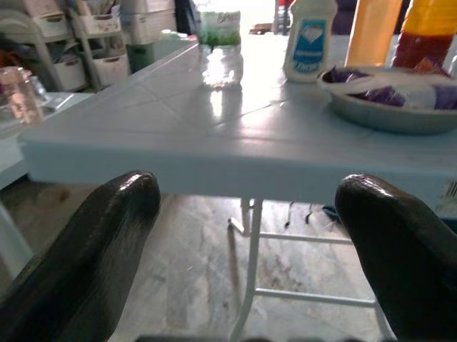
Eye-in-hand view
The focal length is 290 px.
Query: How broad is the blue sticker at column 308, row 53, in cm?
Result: about 3.9 centimetres
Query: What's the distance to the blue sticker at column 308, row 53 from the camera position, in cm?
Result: about 40.1 centimetres
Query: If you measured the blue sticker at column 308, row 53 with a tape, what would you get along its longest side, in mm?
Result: about 68 millimetres
